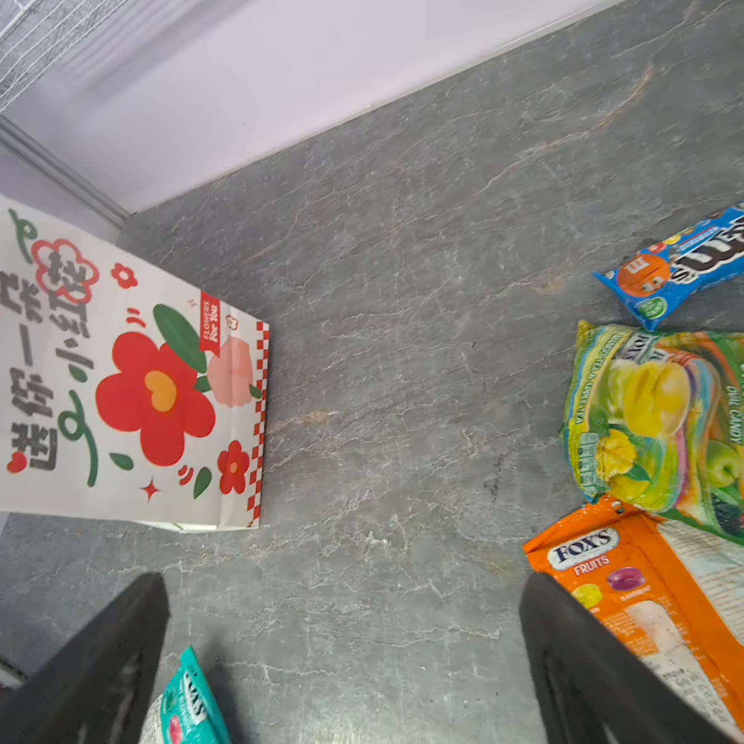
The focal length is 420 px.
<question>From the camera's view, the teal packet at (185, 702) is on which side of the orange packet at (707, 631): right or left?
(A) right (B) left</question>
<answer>B</answer>
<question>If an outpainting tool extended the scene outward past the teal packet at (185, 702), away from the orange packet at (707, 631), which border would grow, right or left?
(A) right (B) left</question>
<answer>B</answer>
